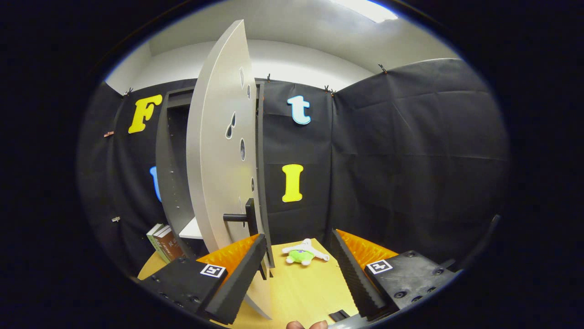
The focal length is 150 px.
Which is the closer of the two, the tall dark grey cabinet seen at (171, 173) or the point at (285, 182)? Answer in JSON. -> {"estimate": "tall dark grey cabinet seen at (171, 173)"}
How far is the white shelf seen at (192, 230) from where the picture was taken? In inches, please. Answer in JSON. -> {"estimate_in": 18.7}
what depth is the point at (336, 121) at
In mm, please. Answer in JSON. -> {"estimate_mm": 1103}
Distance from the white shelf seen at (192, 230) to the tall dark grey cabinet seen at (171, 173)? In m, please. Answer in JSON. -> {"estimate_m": 0.280}
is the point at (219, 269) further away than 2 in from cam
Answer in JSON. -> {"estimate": true}
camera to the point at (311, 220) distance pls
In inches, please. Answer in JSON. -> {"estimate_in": 43.7}
